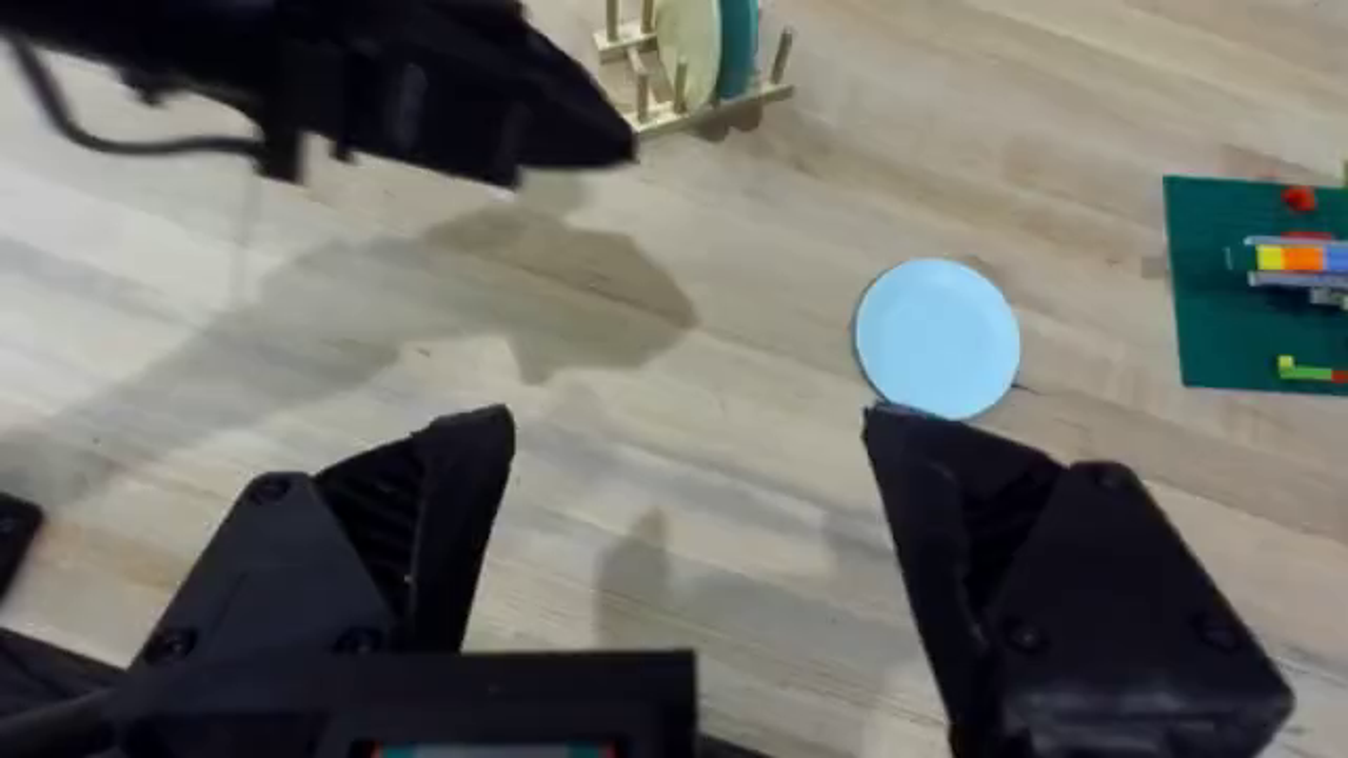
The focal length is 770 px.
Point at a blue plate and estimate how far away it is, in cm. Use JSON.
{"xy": [940, 335], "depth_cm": 53.2}
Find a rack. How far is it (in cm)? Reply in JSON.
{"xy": [717, 106], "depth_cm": 54.7}
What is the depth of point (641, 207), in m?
0.55
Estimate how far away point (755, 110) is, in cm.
56.7
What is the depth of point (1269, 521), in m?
0.52
